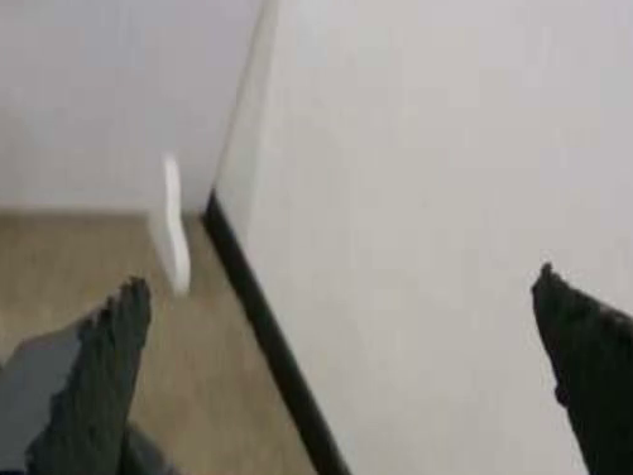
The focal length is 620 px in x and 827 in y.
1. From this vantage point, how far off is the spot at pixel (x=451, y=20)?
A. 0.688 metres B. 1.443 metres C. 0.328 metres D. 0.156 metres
A
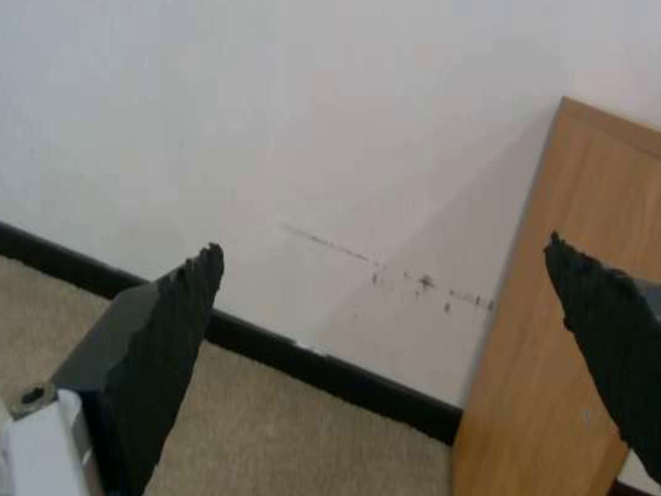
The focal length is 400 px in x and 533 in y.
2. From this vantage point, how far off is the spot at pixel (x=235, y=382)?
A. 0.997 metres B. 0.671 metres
B
